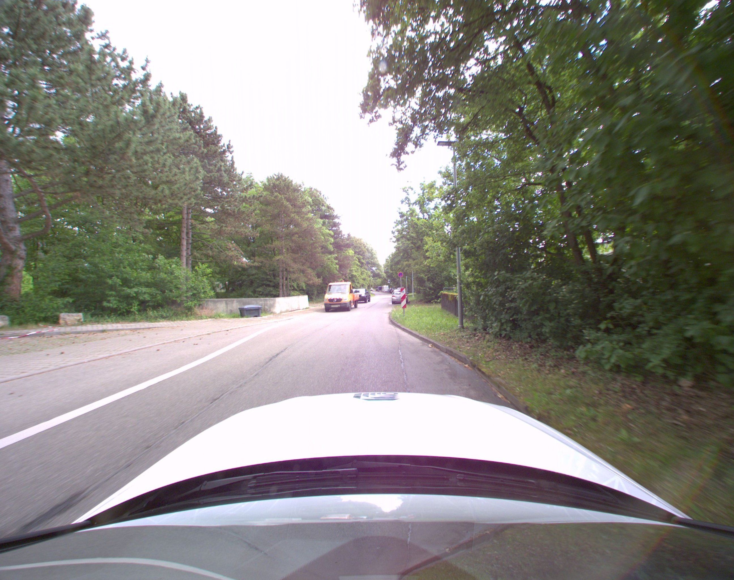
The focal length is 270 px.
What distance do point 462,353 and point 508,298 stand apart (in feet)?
6.15

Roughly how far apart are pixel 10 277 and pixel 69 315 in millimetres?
2718

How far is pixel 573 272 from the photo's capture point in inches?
214

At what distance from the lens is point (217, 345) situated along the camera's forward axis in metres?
8.19

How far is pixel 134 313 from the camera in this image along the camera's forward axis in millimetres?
12960

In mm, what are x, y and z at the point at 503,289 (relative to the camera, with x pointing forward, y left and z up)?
(6578, -3141, -35)

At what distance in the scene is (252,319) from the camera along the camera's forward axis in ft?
49.9

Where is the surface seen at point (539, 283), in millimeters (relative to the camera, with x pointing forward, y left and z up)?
(5331, -3244, 93)

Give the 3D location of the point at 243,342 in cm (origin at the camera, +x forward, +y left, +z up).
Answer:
(855, 402, -167)

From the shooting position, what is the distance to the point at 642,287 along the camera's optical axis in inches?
157

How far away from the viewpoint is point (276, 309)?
17.5 m

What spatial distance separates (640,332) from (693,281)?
1.10 meters

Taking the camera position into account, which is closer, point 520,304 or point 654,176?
point 654,176

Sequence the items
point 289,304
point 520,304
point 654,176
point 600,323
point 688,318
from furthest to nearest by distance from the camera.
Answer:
point 289,304, point 520,304, point 600,323, point 688,318, point 654,176

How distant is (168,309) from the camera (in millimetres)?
14600

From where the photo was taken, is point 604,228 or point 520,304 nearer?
point 604,228

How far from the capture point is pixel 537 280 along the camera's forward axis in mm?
6120

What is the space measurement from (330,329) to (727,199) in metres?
10.2

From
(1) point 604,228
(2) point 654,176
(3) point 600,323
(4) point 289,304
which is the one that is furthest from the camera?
(4) point 289,304

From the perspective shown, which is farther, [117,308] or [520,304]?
[117,308]

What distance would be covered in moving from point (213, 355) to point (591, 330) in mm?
7991

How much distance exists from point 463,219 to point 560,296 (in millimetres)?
4046

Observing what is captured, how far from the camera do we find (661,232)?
2.32 meters
